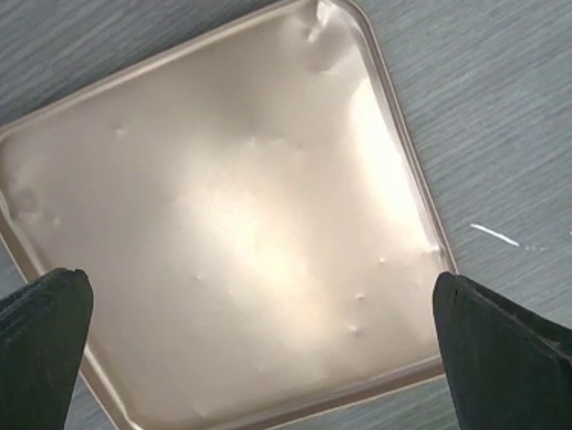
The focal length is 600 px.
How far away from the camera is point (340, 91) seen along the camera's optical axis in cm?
25.3

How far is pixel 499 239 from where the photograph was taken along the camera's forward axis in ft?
0.898

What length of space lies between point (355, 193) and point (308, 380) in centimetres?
10.1

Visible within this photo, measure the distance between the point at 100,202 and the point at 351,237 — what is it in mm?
116

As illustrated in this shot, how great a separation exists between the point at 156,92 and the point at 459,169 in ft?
0.443

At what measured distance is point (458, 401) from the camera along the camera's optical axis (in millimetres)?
134

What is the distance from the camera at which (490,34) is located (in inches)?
9.58

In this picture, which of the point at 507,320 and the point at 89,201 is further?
the point at 89,201

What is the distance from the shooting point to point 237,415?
1.023 ft

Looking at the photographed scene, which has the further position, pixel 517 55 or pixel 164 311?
pixel 164 311

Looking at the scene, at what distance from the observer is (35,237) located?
0.922 ft

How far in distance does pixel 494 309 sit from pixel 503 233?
0.557 feet

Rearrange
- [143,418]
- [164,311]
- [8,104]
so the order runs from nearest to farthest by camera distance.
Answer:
[8,104], [164,311], [143,418]

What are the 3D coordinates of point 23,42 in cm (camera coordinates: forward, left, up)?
(25.1, 11.2, 7.3)

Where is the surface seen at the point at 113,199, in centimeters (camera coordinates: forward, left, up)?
(27.3, 7.9, 0.7)

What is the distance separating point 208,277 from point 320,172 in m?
0.074

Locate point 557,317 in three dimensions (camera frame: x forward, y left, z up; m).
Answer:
(0.286, -0.128, -0.049)

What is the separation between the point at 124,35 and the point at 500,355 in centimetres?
20.2

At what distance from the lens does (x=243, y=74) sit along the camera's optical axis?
0.252 metres

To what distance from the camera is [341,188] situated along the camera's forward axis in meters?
0.268

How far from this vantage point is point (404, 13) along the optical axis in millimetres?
242

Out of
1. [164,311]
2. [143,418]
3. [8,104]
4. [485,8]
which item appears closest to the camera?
[485,8]
